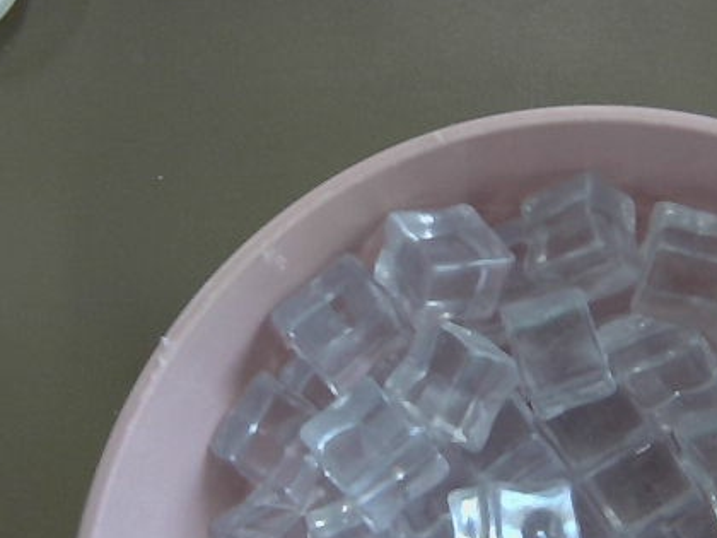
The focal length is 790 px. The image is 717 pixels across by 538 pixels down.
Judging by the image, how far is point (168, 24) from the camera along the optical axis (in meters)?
0.274

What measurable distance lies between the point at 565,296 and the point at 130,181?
0.155 metres

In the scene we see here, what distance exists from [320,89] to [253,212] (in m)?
0.047

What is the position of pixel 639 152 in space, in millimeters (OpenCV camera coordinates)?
(59, -24, 161)

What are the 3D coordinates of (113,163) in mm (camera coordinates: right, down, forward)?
(-82, -36, 270)

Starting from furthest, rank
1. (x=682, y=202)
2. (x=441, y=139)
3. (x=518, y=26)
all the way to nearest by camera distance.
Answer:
(x=518, y=26) > (x=682, y=202) > (x=441, y=139)

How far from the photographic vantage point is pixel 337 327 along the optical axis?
0.183 m

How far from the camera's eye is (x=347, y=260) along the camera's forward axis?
18.2cm

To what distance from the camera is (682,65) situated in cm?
25.4

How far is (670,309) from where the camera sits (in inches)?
7.16

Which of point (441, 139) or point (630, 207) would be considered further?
point (630, 207)

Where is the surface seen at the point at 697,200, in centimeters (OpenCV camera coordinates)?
(7.7, -1.5, 17.4)

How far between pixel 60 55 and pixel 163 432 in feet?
0.545

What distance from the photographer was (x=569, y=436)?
0.615 ft

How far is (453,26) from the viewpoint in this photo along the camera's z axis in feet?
0.865

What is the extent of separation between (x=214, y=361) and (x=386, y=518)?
5.6 cm

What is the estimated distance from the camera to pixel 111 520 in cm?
15.8

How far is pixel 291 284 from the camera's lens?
6.96 inches

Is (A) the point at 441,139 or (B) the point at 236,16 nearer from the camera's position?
(A) the point at 441,139

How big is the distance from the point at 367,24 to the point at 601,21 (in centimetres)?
7.9

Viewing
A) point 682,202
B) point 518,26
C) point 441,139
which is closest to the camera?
point 441,139

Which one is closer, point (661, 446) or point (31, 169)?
point (661, 446)

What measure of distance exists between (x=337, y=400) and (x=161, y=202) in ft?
0.370
